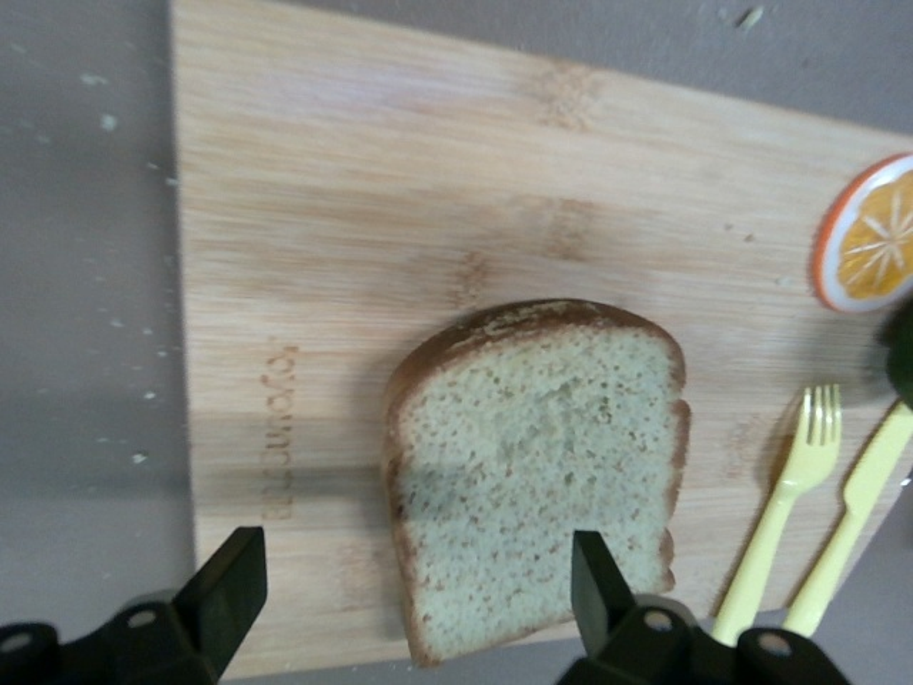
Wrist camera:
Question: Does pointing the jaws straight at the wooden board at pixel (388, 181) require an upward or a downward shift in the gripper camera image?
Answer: Nudge it up.

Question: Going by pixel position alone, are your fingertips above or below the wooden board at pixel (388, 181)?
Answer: The fingertips appear below the wooden board at pixel (388, 181) in the frame.

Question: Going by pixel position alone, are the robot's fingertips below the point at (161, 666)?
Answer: No.

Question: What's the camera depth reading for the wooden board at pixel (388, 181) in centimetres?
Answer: Roughly 15.1 cm from the viewpoint.

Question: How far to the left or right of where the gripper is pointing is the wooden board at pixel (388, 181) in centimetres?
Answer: 0.9 cm to the left, approximately.

